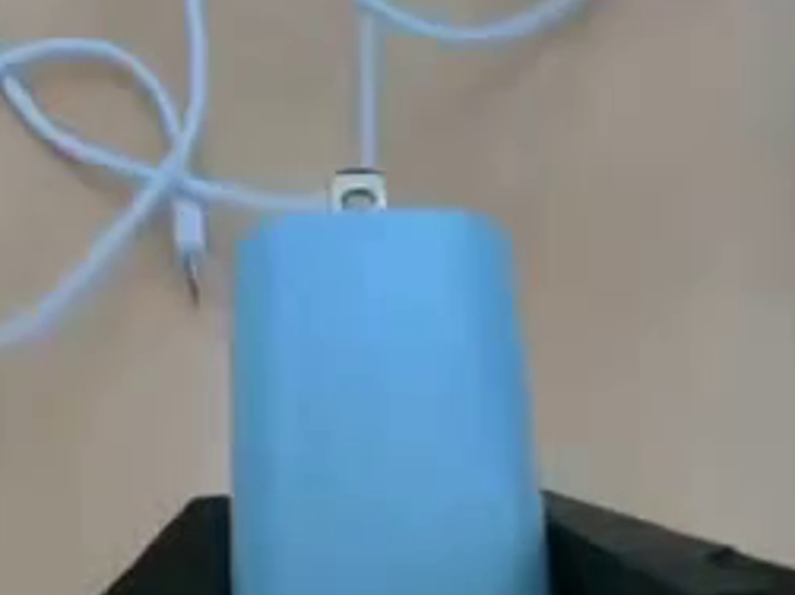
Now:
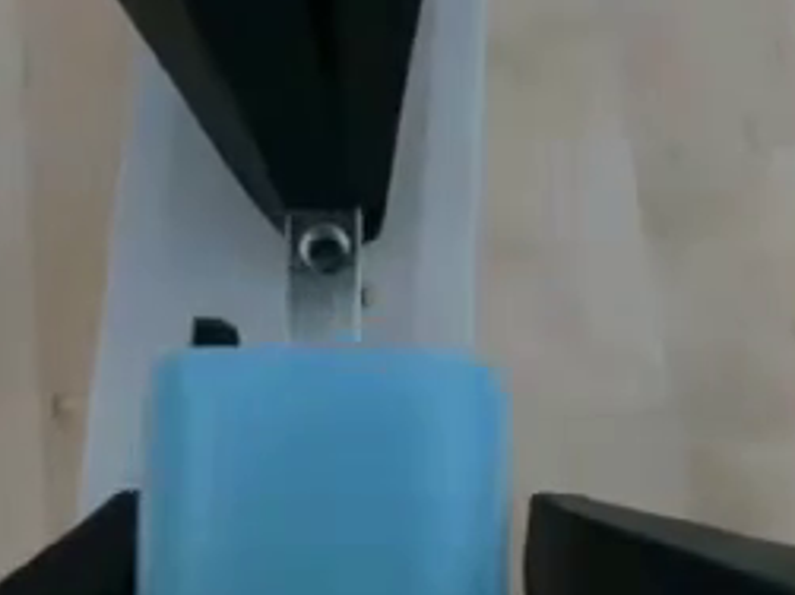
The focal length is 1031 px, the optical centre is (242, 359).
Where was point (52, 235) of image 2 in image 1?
out of view
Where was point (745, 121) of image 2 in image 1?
out of view
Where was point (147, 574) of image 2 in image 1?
on the gripper
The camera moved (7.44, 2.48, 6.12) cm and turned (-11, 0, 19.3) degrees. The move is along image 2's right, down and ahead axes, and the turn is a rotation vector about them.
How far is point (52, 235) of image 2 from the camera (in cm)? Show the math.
Match in image 1: out of view, so can't triangulate
Estimated depth ≈ 14.1 cm
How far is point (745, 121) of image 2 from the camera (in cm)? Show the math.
Match in image 1: out of view, so can't triangulate
Estimated depth ≈ 14.0 cm
